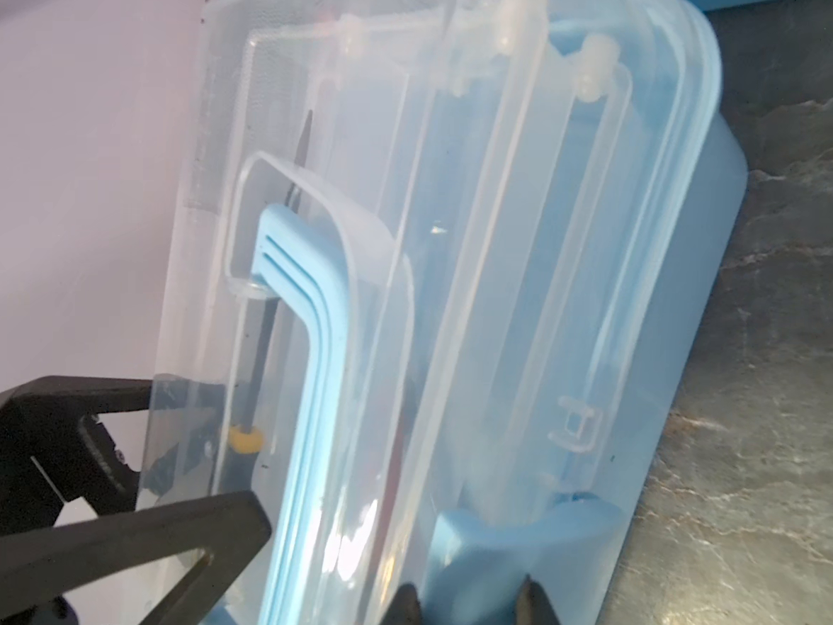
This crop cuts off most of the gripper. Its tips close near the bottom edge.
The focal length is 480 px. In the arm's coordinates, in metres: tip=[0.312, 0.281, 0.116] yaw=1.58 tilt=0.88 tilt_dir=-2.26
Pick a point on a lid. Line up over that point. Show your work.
Lid: at (457, 100)
Spot straight below the gripper: (464, 618)
Gap right in the image ≈ 0.005 m
Gap up in the image ≈ 0.095 m
Image right, in the arm's axes = (cos(yaw), sin(yaw)) = (cos(1.58), sin(1.58)) = (-0.009, 1.000)
Image up, in the arm's axes = (-sin(yaw), cos(yaw)) = (-1.000, -0.009)
Move = gap right × image right + gap up × image up = 0.005 × (-0.009, 1.000) + 0.095 × (-1.000, -0.009) = (-0.095, 0.004) m
Goal = tip + move = (0.312, 0.281) + (-0.095, 0.004) = (0.217, 0.285) m
Length of the move = √((-0.095)² + 0.004²) = 0.095 m
Already lined up (within 0.02 m)? 0.095 ≥ 0.02, so no
